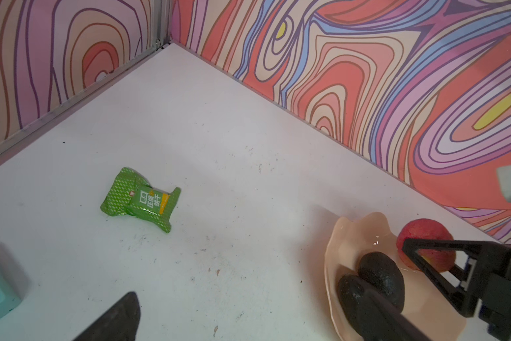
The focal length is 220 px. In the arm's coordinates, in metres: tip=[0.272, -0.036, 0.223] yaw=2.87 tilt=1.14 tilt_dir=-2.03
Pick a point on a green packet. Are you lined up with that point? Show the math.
Green packet: pixel (132, 197)
Spot straight below the gripper: (172, 337)
Gap right in the image ≈ -0.083 m
Gap up in the image ≈ 0.147 m
Image right, in the arm's axes = (cos(yaw), sin(yaw)) = (cos(2.87), sin(2.87)) = (-0.963, 0.268)
Image up, in the arm's axes = (-sin(yaw), cos(yaw)) = (-0.268, -0.963)
Move = gap right * image right + gap up * image up = -0.083 * (-0.963, 0.268) + 0.147 * (-0.268, -0.963) = (0.041, -0.164) m
Target = tip + move = (0.272, -0.036) + (0.041, -0.164) = (0.313, -0.200) m
Length of the move = sqrt(0.041^2 + (-0.164)^2) = 0.169 m
Lined up (within 0.02 m)? 0.169 >= 0.02, so no
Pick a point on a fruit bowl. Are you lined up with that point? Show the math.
Fruit bowl: pixel (362, 236)
Spot straight below the gripper: (172, 337)
Gap right in the image ≈ 0.291 m
Gap up in the image ≈ 0.140 m
Image right, in the arm's axes = (cos(yaw), sin(yaw)) = (cos(2.87), sin(2.87)) = (-0.963, 0.268)
Image up, in the arm's axes = (-sin(yaw), cos(yaw)) = (-0.268, -0.963)
Move = gap right * image right + gap up * image up = 0.291 * (-0.963, 0.268) + 0.140 * (-0.268, -0.963) = (-0.318, -0.057) m
Target = tip + move = (0.272, -0.036) + (-0.318, -0.057) = (-0.046, -0.093) m
Length of the move = sqrt((-0.318)^2 + (-0.057)^2) = 0.323 m
Lined up (within 0.02 m)? 0.323 >= 0.02, so no
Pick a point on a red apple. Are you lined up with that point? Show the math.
Red apple: pixel (426, 229)
Spot straight below the gripper: (172, 337)
Gap right in the image ≈ 0.266 m
Gap up in the image ≈ 0.101 m
Image right, in the arm's axes = (cos(yaw), sin(yaw)) = (cos(2.87), sin(2.87)) = (-0.963, 0.268)
Image up, in the arm's axes = (-sin(yaw), cos(yaw)) = (-0.268, -0.963)
Move = gap right * image right + gap up * image up = 0.266 * (-0.963, 0.268) + 0.101 * (-0.268, -0.963) = (-0.283, -0.026) m
Target = tip + move = (0.272, -0.036) + (-0.283, -0.026) = (-0.011, -0.062) m
Length of the move = sqrt((-0.283)^2 + (-0.026)^2) = 0.284 m
Lined up (within 0.02 m)? 0.284 >= 0.02, so no
